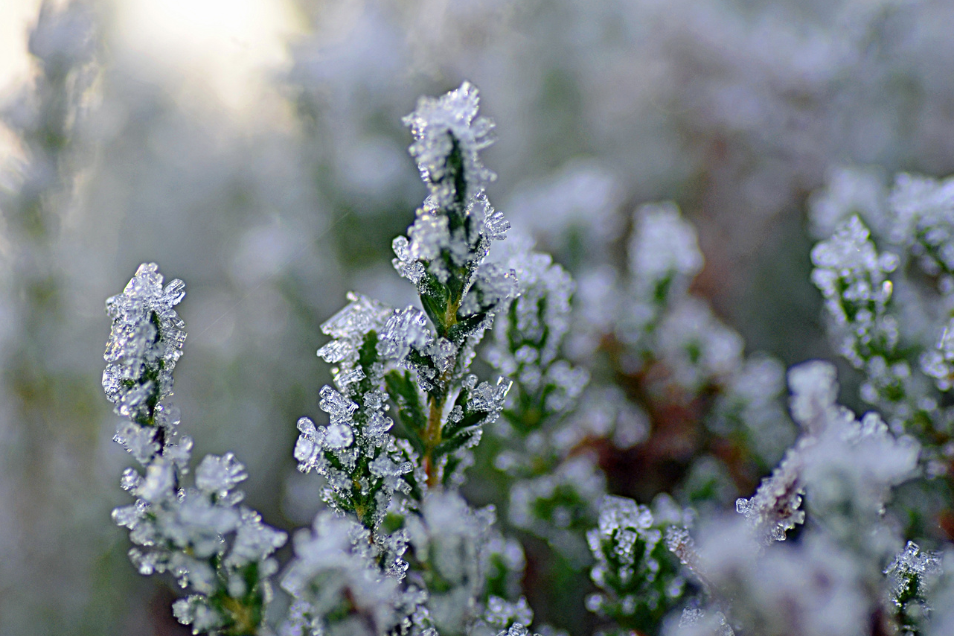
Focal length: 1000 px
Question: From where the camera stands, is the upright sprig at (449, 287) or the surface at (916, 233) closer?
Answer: upright sprig at (449, 287)

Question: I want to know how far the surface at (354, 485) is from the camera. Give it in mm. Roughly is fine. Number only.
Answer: 77

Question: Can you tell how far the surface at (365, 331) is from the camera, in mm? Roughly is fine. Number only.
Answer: 76

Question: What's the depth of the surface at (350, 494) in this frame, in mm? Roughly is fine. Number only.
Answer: 77

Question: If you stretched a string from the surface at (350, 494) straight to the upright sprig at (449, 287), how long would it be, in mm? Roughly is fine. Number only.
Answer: 18

